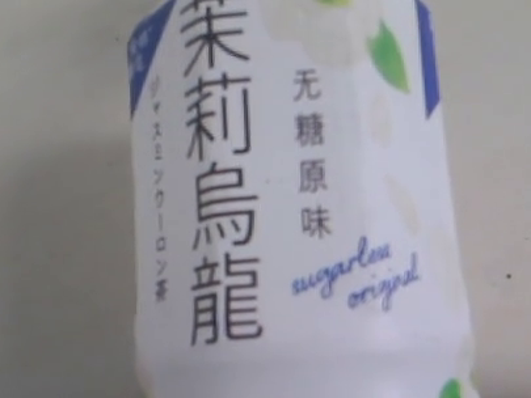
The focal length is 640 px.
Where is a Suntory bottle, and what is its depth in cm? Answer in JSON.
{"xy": [299, 327], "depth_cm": 9.7}
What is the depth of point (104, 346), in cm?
16.4
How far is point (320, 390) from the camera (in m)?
0.095
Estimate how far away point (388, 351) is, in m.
0.098
